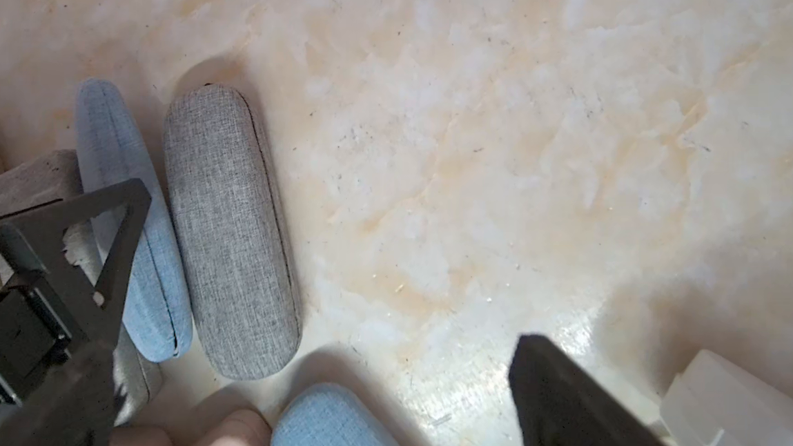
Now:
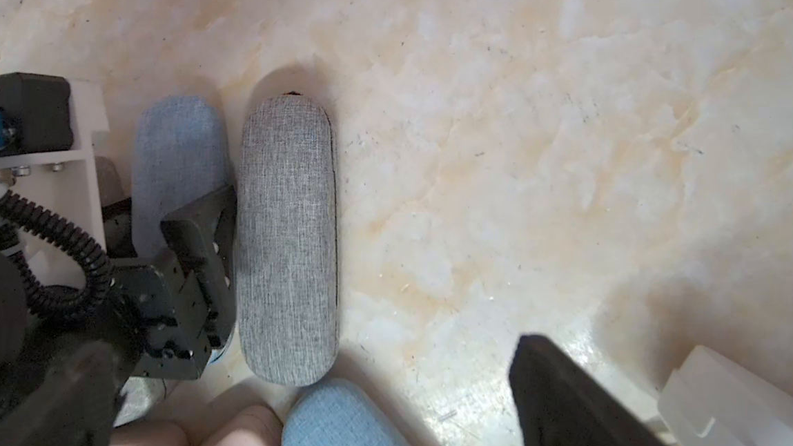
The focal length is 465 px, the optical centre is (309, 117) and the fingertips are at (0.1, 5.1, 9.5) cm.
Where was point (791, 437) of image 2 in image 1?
out of view
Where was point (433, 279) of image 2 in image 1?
[428, 279]
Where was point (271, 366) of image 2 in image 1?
[236, 362]
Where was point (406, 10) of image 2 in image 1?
out of view
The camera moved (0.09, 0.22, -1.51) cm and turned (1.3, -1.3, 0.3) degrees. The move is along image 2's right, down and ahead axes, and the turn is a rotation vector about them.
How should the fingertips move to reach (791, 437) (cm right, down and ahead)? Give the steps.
Same point in image 1: out of view, so can't triangulate
Depth by eye ≈ 17.4 cm
Right of the camera ≈ 18.1 cm
Down from the camera ≈ 11.2 cm
From the fingertips = (right, down, depth) - fingertips = (18.1, 11.2, 17.4) - (0.1, 5.1, 9.5) = (18.0, 6.1, 7.9) cm
Would the fingertips close on that exact spot? no
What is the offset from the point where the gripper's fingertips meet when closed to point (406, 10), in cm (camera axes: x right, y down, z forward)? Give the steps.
Same point in image 1: out of view, so can't triangulate
Depth by eye ≈ 30.5 cm
Right of the camera ≈ 6.4 cm
Down from the camera ≈ -6.5 cm
From the fingertips = (right, down, depth) - fingertips = (6.4, -6.5, 30.5) - (0.1, 5.1, 9.5) = (6.3, -11.6, 21.0) cm
Would the fingertips close on that exact spot? no
